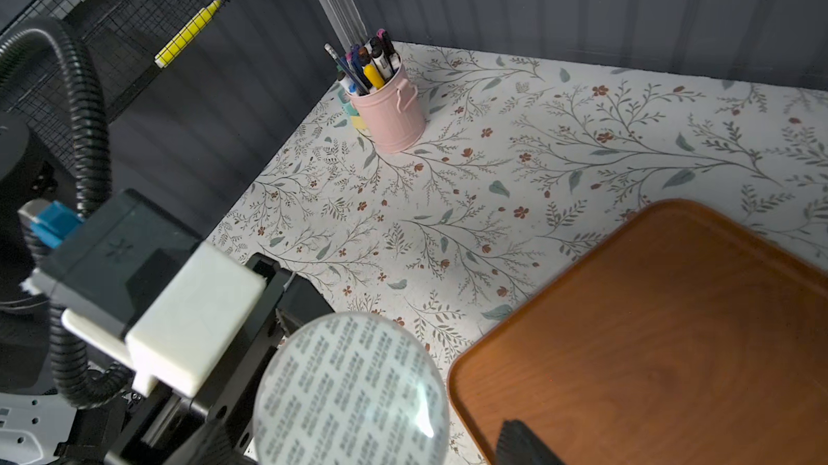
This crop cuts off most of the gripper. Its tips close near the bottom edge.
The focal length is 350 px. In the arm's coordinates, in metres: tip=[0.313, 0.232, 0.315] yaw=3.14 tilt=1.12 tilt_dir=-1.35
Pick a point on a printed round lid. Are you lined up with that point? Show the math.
Printed round lid: at (350, 424)
Going straight down, the gripper lands at: (369, 442)
Error right in the picture ≈ -0.004 m
Error up in the picture ≈ 0.004 m
Picture right, in the arm's axes = (cos(yaw), sin(yaw)) = (cos(3.14), sin(3.14)) = (-1.000, 0.002)
Picture up, in the arm's axes = (-sin(yaw), cos(yaw)) = (-0.002, -1.000)
Move = error right * picture right + error up * picture up = -0.004 * (-1.000, 0.002) + 0.004 * (-0.002, -1.000) = (0.004, -0.004) m
New position = tip + move = (0.313, 0.232) + (0.004, -0.004) = (0.317, 0.228) m
Distance to move = sqrt(0.004^2 + (-0.004)^2) = 0.006 m
Lined up (within 0.02 m)? 0.006 < 0.02, so yes
